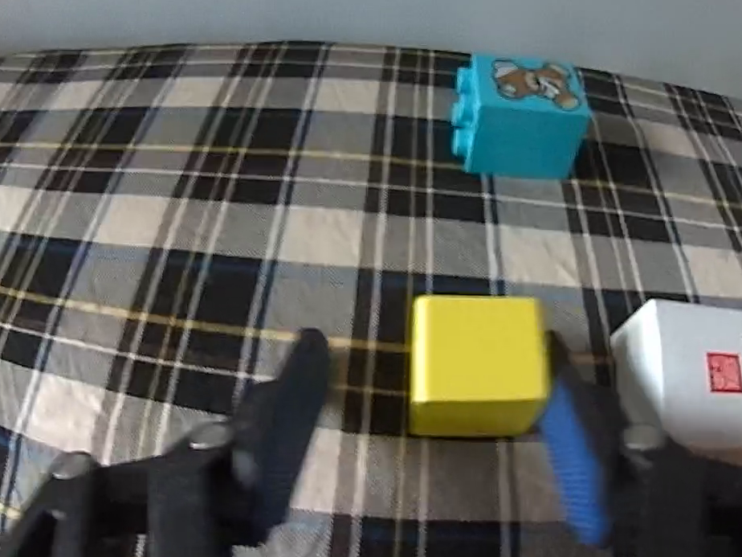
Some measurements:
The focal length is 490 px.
Operator: Measured from the checked cloth at 67,248, is the yellow cube at 477,365 up or down in the camera frame?
Robot: down
Operator: To reach the yellow cube at 477,365, which is stationary, would the teal block at 522,114 move closer to the camera or farther from the camera?
Robot: closer
Operator: Is the teal block at 522,114 too wide to go between the gripper's fingers at their full opening of 4 inches?
Robot: no
Operator: Given that the white box at 718,379 won't move, must the teal block at 522,114 go left or right to reach it?
Robot: right
Operator: For the checked cloth at 67,248 to end up at the teal block at 522,114, does it shift right or left?
Robot: right
Operator: Moving the checked cloth at 67,248 toward the yellow cube at 477,365: is that a move to the left or to the right in this view?
Robot: right
Operator: Along the camera's depth axis, is the white box at 718,379 farther or closer than the teal block at 522,114?
Robot: closer
